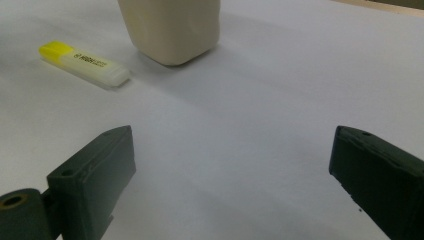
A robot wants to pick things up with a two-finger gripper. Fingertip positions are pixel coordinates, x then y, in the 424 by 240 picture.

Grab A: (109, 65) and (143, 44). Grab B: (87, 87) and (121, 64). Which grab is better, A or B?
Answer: B

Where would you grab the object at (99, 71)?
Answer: [[51, 84], [109, 52]]

